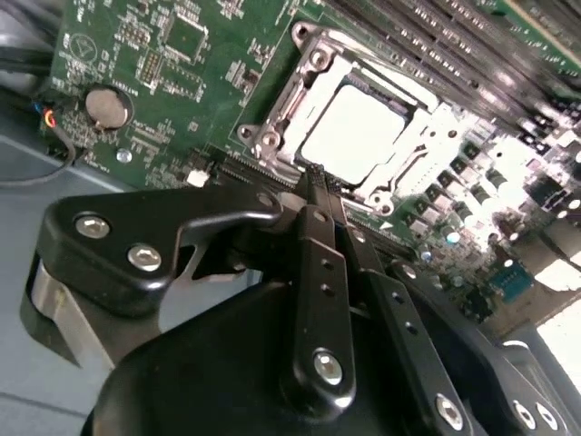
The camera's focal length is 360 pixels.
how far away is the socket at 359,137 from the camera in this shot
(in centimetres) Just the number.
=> 18.3
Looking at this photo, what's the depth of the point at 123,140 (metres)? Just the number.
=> 0.193
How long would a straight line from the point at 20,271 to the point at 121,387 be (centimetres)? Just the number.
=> 12.0
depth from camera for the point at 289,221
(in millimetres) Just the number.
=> 119
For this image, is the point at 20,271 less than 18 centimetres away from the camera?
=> yes
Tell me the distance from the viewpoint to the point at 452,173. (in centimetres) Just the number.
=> 20.3
